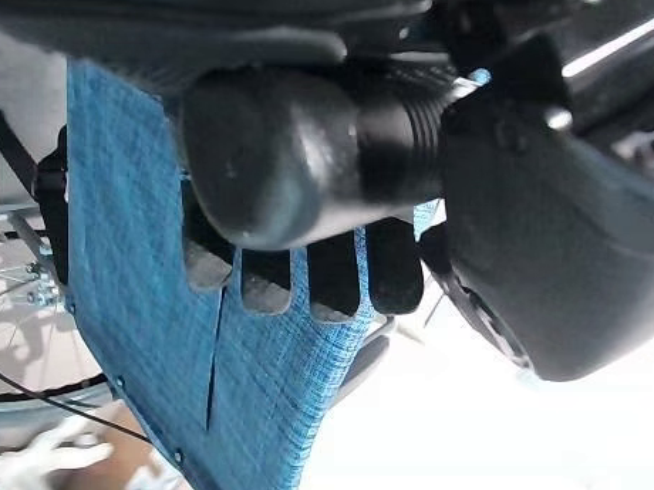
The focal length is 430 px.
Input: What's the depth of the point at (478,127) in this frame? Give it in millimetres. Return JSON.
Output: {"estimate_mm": 66}
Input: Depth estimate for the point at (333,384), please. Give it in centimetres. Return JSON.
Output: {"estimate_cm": 27.6}
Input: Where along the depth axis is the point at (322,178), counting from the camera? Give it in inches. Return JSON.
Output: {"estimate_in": 2.7}
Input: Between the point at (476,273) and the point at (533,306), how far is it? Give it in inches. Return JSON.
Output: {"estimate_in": 0.4}
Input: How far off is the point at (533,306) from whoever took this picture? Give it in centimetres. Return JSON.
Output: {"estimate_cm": 7.1}
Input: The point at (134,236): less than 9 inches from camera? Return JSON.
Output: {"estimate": false}
